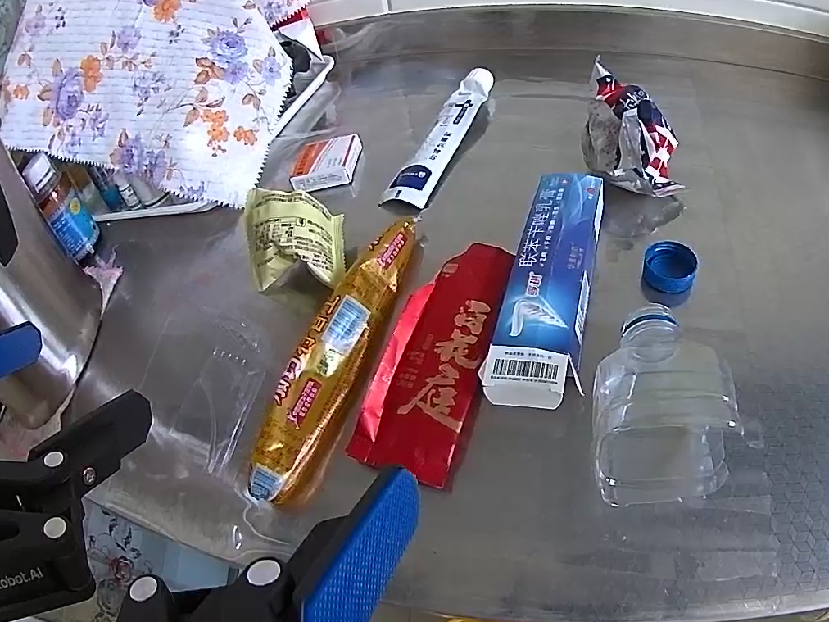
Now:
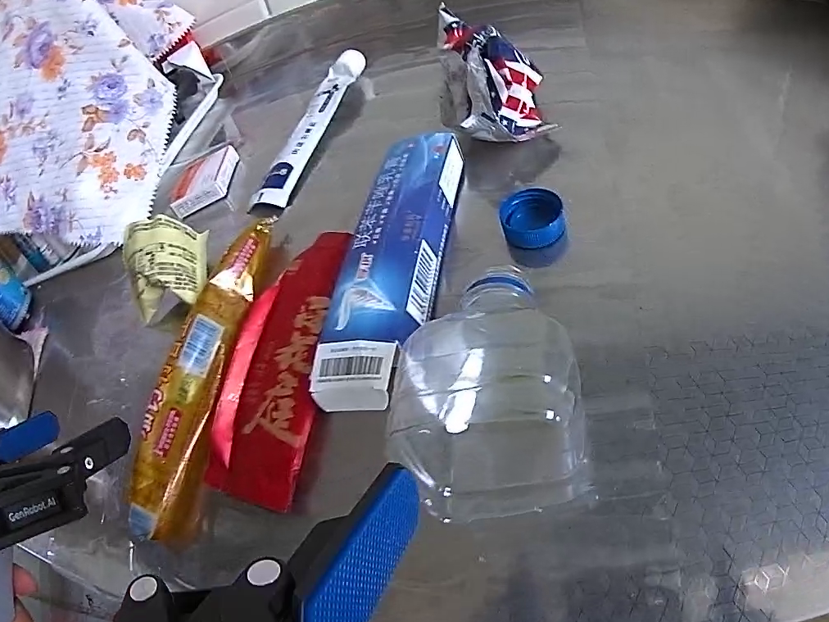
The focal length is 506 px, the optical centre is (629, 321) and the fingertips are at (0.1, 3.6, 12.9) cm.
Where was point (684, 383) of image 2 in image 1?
[783, 415]
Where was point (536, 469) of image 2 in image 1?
[676, 469]
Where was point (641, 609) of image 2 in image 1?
[744, 582]
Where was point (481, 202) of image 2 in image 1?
[610, 241]
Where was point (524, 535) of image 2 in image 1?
[661, 519]
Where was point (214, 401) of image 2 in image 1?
[356, 378]
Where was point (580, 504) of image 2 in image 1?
[707, 499]
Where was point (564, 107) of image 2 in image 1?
[686, 169]
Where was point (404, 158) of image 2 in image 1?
[559, 192]
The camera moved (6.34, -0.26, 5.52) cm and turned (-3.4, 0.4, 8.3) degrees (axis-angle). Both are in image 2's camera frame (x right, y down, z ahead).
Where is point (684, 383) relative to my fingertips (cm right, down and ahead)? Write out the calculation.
Same point in image 1: (783, 415)
Lens distortion: too large to triangulate
Depth ≈ 20.6 cm
Right of the camera = (x - centre x) * depth / focal length = (684 - 629) * 20.6 / 506 = 2.2 cm
Down from the camera = (y - centre y) * depth / focal length = (383 - 321) * 20.6 / 506 = 2.5 cm
From the fingertips = (right, down, depth) - fingertips = (2.2, 2.5, 20.6) - (0.1, 3.6, 12.9) = (2.1, -1.1, 7.7) cm
Would the fingertips close on that exact spot? no
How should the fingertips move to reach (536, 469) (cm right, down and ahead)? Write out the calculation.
Same point in image 1: (676, 469)
Lens distortion: small
Without the rotation = (676, 469) rotated by (3.4, -0.4, -8.3) degrees = (690, 429)
Parallax in x = 690 - 536 = 154 px
Pixels from centre = 690 - 629 = 61 px
Depth = (focal length * move right - pixels from centre * move ahead) / parallax = (506 * 6.34 - 61 * 5.52) / 154 = (3208.04 - 336.72) / 154 = 2871.32 / 154 = 18.6 cm
Right of the camera ≈ -3.6 cm
Down from the camera ≈ 5.6 cm
From the fingertips = (right, down, depth) - fingertips = (-3.6, 5.6, 18.6) - (0.1, 3.6, 12.9) = (-3.7, 2.0, 5.7) cm
Would the fingertips close on that exact spot? no
